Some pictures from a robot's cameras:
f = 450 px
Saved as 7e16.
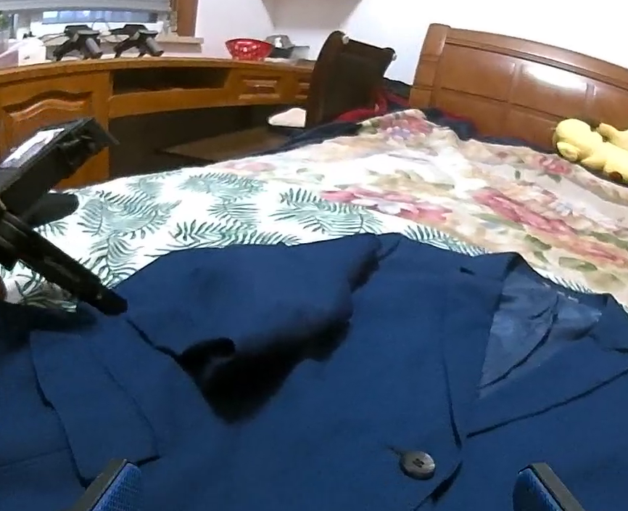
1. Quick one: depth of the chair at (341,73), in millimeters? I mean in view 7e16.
Roughly 1352 millimetres from the viewpoint.
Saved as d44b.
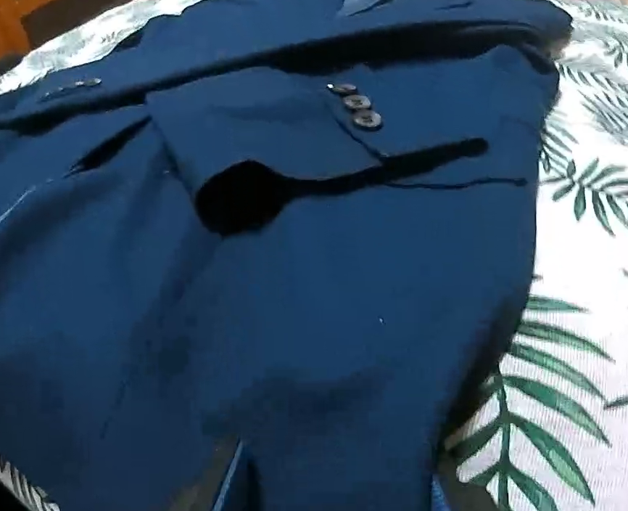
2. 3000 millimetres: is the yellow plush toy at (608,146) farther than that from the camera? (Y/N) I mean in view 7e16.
N
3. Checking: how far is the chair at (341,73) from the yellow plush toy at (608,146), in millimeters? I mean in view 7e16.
I get 975 millimetres.
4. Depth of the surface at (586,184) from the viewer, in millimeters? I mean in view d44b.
It's 189 millimetres away.
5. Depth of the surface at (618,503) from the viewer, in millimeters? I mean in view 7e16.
That's 179 millimetres.
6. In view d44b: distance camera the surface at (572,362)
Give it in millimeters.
It's about 114 millimetres away.
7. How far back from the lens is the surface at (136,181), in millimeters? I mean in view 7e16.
Depth: 727 millimetres.
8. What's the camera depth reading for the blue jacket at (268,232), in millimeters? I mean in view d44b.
The depth is 167 millimetres.
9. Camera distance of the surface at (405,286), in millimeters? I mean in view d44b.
That's 140 millimetres.
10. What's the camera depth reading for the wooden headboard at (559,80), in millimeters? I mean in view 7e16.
Depth: 1521 millimetres.
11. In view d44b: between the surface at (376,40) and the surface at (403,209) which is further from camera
The surface at (376,40), it's more distant.
